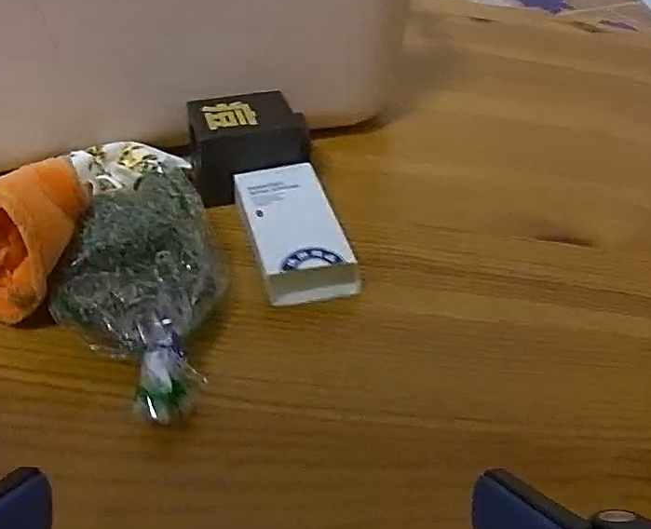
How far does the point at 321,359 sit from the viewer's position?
21.8 cm

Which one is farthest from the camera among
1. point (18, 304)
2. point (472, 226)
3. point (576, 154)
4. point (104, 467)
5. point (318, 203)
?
point (576, 154)

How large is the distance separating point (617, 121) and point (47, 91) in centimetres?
28.9

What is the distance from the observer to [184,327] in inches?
8.17

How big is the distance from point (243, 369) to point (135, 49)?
5.18 inches

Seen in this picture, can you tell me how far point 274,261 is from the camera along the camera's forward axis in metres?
0.23

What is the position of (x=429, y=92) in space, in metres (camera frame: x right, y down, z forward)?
(0.056, -0.091, 0.360)

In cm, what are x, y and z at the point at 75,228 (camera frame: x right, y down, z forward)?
(-7.9, -1.2, 21.1)

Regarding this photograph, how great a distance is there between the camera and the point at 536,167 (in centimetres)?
31.3

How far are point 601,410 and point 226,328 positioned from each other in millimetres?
125

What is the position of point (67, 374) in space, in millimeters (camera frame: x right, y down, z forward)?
(-81, 34, 207)

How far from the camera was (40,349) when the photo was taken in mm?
214

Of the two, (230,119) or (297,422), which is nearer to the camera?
(297,422)

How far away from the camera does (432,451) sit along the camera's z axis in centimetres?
19.5

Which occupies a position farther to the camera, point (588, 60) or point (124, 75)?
point (588, 60)

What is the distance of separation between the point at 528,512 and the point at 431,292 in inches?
5.52

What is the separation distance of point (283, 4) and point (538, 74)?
196 mm

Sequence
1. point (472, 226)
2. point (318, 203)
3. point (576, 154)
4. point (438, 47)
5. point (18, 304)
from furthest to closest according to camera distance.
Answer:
point (438, 47) > point (576, 154) > point (472, 226) > point (318, 203) > point (18, 304)

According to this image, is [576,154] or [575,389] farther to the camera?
[576,154]

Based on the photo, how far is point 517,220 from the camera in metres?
0.28

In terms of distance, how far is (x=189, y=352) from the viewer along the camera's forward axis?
217 mm

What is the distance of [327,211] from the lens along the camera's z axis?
0.25m

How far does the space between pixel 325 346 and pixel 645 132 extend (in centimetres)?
24.2
